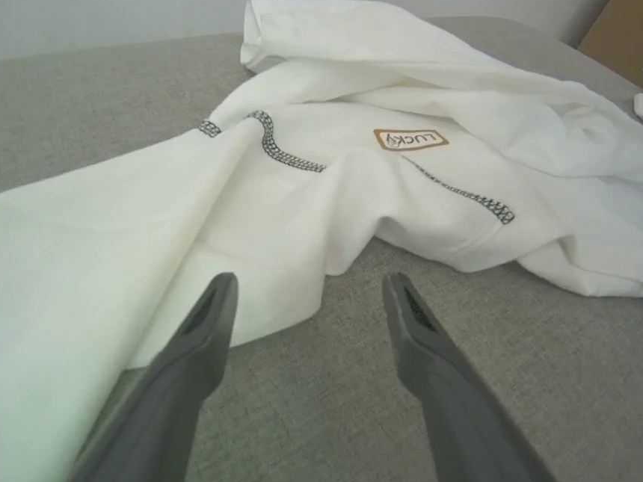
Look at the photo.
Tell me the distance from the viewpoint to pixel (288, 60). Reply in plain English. 19.4 cm.
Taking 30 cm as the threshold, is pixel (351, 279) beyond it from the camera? no
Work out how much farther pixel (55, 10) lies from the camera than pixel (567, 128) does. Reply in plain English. By about 14.2 cm.
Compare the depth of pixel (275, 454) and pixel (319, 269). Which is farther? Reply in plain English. Pixel (319, 269) is more distant.
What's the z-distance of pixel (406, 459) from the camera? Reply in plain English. The depth is 11.8 cm.
